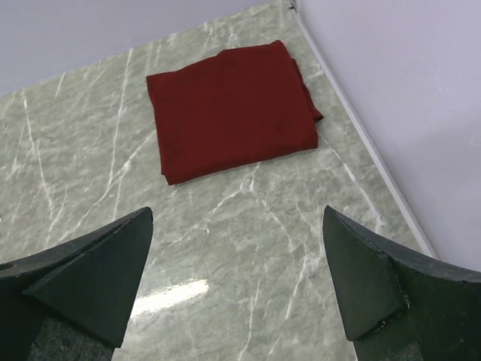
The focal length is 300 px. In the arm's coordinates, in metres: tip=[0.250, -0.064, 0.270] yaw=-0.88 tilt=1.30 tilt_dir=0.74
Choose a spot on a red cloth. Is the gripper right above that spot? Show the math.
Red cloth: at (237, 108)
Where the gripper would land: (278, 273)
Offset right in the image ≈ -0.051 m
Offset up in the image ≈ 0.246 m
Image right, in the arm's axes = (cos(yaw), sin(yaw)) = (cos(-0.88), sin(-0.88)) = (0.637, -0.771)
Image up, in the arm's axes = (-sin(yaw), cos(yaw)) = (0.771, 0.637)
Move = offset right * image right + offset up * image up = -0.051 * (0.637, -0.771) + 0.246 * (0.771, 0.637) = (0.157, 0.196) m
Goal = tip + move = (0.250, -0.064) + (0.157, 0.196) = (0.407, 0.132) m
Length of the move = sqrt(0.157^2 + 0.196^2) = 0.251 m
Lined up (within 0.02 m)? 0.251 >= 0.02, so no
